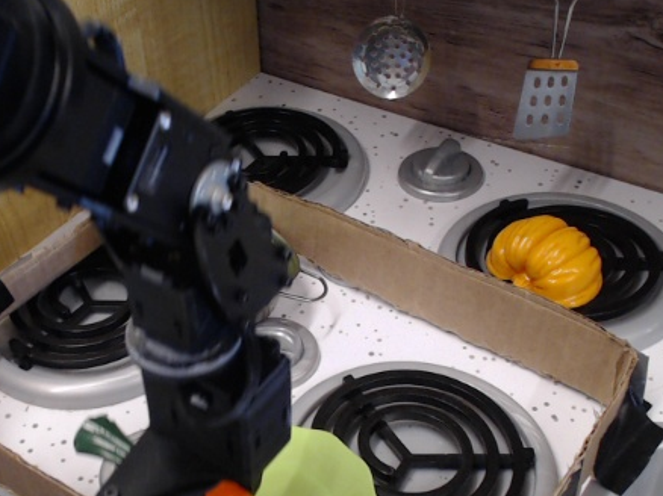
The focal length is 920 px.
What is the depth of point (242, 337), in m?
0.310
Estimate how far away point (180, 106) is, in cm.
22.7
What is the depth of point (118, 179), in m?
0.228
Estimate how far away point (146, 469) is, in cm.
32.7
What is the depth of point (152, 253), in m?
0.286
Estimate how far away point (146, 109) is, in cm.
22.7
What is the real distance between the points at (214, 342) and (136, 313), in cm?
2.7
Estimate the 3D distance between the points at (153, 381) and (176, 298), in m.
0.045
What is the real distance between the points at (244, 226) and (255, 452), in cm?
8.4
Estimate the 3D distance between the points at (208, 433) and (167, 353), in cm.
3.3
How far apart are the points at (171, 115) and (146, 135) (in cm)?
0.8
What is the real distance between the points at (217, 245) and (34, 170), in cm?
8.3
